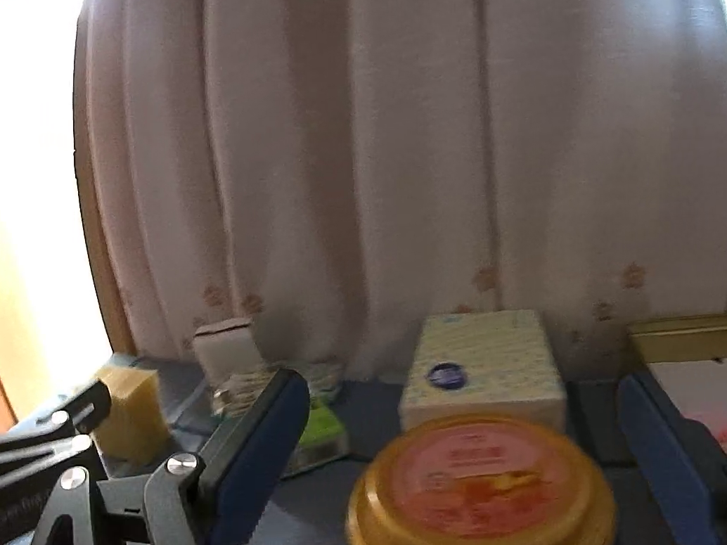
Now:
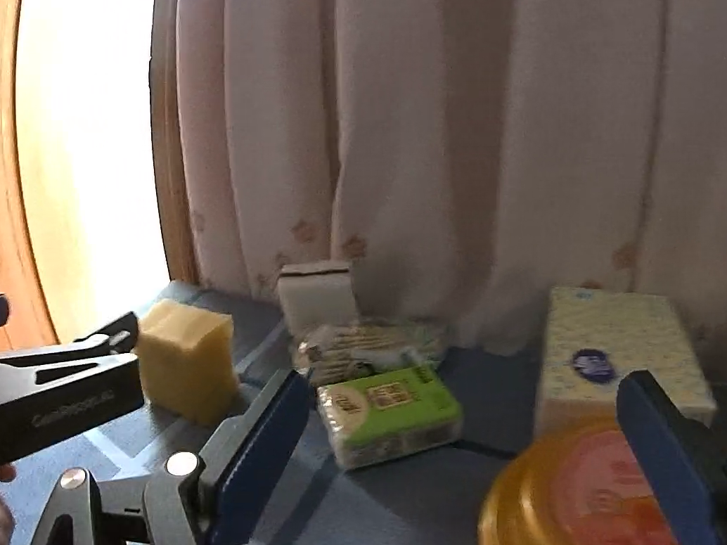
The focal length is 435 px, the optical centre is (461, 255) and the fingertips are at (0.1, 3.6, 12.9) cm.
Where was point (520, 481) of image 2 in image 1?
[369, 477]
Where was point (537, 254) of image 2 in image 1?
[406, 289]
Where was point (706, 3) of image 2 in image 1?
[521, 39]
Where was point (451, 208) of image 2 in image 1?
[326, 259]
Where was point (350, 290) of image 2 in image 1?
[253, 341]
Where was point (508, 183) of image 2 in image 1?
[368, 231]
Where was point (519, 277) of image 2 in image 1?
[395, 312]
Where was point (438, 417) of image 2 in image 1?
[322, 435]
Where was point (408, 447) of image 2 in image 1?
[303, 464]
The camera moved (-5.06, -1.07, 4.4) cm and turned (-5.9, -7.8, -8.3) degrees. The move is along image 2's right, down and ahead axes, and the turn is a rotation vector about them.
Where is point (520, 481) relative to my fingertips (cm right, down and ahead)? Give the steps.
In image 1: (369, 477)
Lens distortion: too large to triangulate
Estimated depth ≈ 14.7 cm
Right of the camera ≈ 2.2 cm
Down from the camera ≈ 8.5 cm
Offset = (right, down, depth) − fingertips = (2.2, 8.5, 14.7) − (0.1, 3.6, 12.9) = (2.1, 4.9, 1.8) cm
Between the fingers? no
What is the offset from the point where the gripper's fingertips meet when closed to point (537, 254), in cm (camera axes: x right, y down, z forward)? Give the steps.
In image 1: (406, 289)
Lens distortion: small
With the camera's turn undone = (406, 289) rotated by (5.9, 7.8, 8.3) degrees = (464, 240)
Parallax in x = 464 − 537 = -73 px
Pixels from centre = 464 − 461 = 3 px
Depth = (focal length × move right − pixels from centre × move ahead) / parallax = (435 × (-5.06) − 3 × 4.4) / (-73) = (-2201.1 − 13.2) / (-73) = -2214.3 / (-73) = 30.3 cm
Right of the camera = (x − centre x) × depth / focal length = (537 − 461) × 30.3 / 435 = 5.3 cm
Down from the camera = (y − centre y) × depth / focal length = (254 − 255) × 30.3 / 435 = -0.1 cm
Offset = (right, down, depth) − fingertips = (5.3, -0.1, 30.3) − (0.1, 3.6, 12.9) = (5.2, -3.7, 17.4) cm
Between the fingers? no
